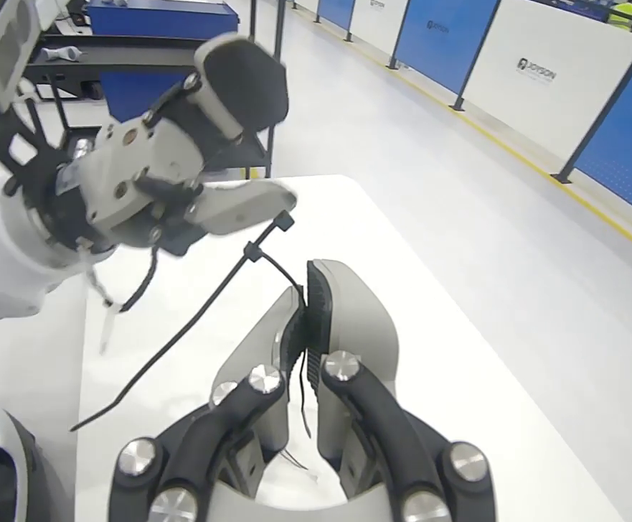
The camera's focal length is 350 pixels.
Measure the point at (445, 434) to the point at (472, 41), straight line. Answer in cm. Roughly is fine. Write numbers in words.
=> four hundred seventeen centimetres
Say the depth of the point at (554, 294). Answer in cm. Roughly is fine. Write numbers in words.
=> one hundred eighty-three centimetres
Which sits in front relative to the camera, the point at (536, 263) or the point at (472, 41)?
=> the point at (536, 263)
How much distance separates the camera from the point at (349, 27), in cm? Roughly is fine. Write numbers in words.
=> four hundred ninety-six centimetres
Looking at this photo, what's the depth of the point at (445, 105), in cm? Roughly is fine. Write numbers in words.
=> three hundred ninety-five centimetres
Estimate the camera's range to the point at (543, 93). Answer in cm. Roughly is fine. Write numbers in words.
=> three hundred centimetres
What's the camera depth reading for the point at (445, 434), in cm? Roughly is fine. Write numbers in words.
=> forty-four centimetres
